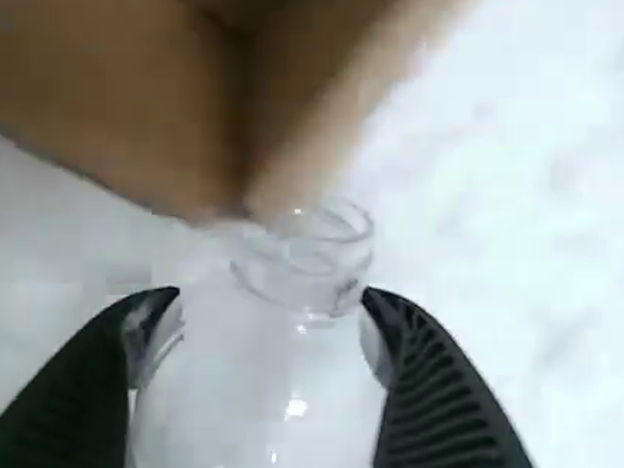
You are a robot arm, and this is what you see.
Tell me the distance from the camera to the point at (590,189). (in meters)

roughly 0.118 metres

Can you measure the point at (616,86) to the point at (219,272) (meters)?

roughly 0.076 metres

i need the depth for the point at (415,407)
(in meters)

roughly 0.099 metres

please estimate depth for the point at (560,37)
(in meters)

roughly 0.105 metres

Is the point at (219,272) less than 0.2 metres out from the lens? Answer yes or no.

yes

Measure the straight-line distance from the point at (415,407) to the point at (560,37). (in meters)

roughly 0.062 metres

